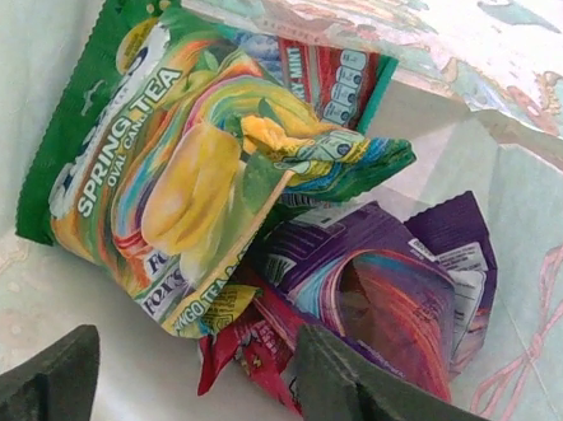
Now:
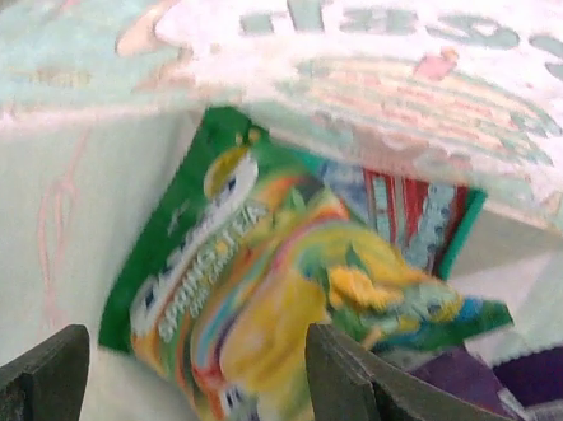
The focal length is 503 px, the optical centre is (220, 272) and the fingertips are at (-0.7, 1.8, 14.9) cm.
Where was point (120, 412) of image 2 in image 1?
[43, 291]
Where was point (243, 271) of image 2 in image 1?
[159, 133]
